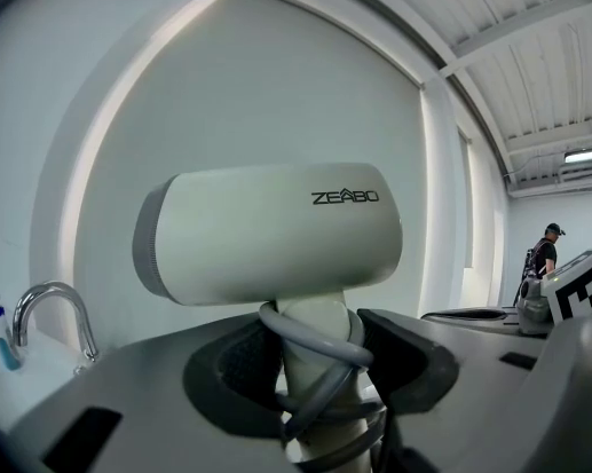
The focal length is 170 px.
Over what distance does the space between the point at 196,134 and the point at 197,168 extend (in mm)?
105

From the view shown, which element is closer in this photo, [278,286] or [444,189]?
[278,286]

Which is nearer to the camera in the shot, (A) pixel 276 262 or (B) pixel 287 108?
(A) pixel 276 262

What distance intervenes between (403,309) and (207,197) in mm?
1043

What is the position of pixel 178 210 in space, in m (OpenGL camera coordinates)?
(-0.050, 0.011, -0.067)

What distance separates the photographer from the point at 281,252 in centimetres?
6.7

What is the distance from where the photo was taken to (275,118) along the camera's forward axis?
50.1 centimetres

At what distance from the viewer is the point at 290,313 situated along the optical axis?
75mm

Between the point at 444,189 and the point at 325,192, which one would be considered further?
the point at 444,189

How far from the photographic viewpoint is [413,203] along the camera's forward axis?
0.80 metres

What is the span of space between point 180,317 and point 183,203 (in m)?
0.50

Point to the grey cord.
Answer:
(323, 393)

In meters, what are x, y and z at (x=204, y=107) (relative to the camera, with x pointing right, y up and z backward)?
(-0.286, 0.380, -0.418)

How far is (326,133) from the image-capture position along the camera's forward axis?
574 mm

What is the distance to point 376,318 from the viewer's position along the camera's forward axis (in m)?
0.07

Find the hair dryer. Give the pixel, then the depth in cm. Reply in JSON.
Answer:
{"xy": [270, 234], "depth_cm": 6.7}

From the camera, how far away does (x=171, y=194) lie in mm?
70

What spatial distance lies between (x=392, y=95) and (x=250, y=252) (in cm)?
121.5

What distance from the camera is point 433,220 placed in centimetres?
85.2
